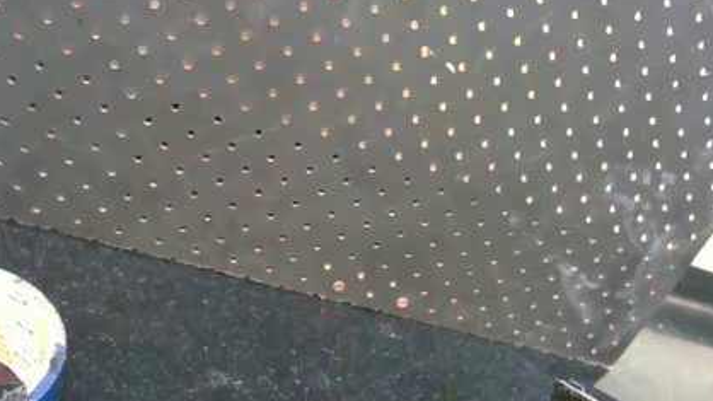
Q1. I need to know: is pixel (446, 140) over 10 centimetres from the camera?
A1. yes

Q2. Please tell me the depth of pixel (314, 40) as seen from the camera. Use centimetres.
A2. 31.6 centimetres

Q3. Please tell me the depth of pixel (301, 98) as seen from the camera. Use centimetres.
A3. 32.9 centimetres

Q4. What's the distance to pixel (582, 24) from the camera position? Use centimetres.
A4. 34.5 centimetres

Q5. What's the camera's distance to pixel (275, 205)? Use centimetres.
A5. 35.6 centimetres

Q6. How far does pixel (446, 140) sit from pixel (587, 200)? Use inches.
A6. 4.6 inches

